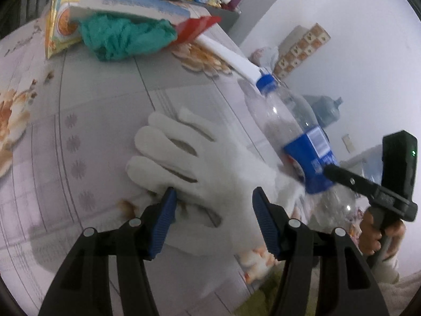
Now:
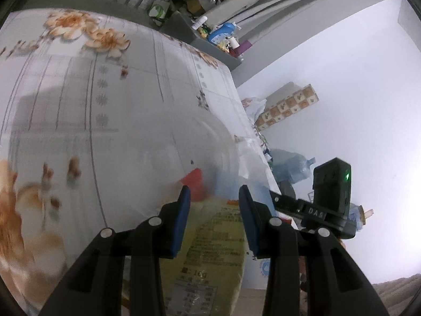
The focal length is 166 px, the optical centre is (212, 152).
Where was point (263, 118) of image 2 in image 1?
[280, 66]
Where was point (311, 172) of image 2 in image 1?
[341, 114]
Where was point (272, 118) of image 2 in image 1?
[289, 64]
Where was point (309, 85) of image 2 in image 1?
[316, 24]
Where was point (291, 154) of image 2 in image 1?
[316, 97]
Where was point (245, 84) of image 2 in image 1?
[250, 36]
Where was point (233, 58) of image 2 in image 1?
[229, 12]
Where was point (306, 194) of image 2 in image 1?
[340, 139]
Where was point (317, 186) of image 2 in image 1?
moved
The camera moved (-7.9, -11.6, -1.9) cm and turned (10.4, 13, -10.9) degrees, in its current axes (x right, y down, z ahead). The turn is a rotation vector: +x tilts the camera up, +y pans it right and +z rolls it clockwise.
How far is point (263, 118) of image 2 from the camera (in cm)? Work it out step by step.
In image 1: (280, 66)
Lens distortion: too large to triangulate
Depth by eye: about 161.2 cm
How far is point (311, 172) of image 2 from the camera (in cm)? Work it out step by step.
In image 1: (341, 114)
Lens distortion: too large to triangulate
Depth by eye: about 145.9 cm
